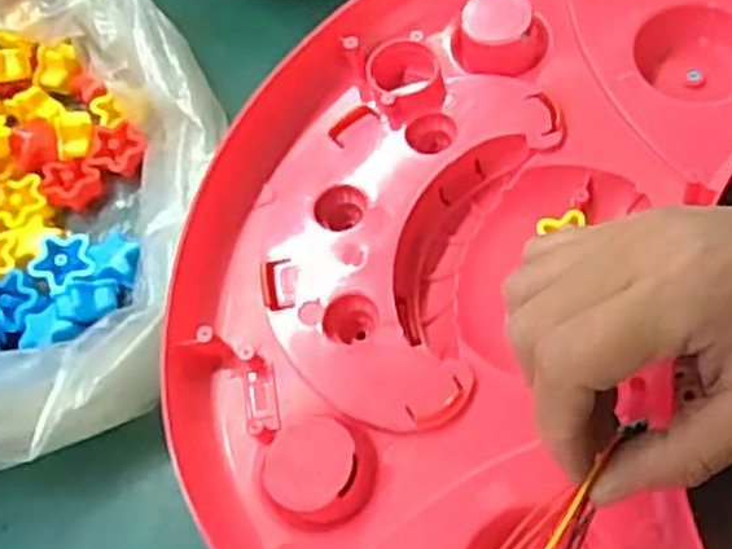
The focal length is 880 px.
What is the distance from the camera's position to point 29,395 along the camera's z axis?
0.354 metres

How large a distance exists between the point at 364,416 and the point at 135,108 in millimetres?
199

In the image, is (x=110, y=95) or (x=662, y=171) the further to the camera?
(x=110, y=95)

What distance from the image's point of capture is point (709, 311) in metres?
0.220

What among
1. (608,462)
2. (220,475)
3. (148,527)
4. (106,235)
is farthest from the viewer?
(106,235)

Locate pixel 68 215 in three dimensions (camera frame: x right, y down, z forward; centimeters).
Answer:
(-13.4, -2.7, 43.4)

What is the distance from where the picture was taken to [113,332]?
1.208ft

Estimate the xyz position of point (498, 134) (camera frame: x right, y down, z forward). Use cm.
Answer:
(5.7, -6.0, 37.4)

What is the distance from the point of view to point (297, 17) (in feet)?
1.566

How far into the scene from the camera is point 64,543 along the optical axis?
1.207ft

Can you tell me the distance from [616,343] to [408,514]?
12.1 cm

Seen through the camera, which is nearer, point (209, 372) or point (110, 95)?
point (209, 372)

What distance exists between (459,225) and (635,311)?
0.167m

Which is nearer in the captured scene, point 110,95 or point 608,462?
point 608,462

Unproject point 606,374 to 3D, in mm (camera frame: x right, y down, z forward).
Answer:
(65, 27, 229)

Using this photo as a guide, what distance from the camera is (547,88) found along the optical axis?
383 mm

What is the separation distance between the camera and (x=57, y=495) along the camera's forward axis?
14.83 inches

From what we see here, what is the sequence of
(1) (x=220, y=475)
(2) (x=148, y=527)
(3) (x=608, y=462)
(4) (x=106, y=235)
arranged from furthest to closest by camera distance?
(4) (x=106, y=235) → (2) (x=148, y=527) → (1) (x=220, y=475) → (3) (x=608, y=462)

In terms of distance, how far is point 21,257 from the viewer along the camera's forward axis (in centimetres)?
41.1

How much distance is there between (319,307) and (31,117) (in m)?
0.183

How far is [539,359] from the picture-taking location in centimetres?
24.2

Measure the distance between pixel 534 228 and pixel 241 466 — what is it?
15.0 cm

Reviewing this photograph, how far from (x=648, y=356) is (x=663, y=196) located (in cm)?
14.3
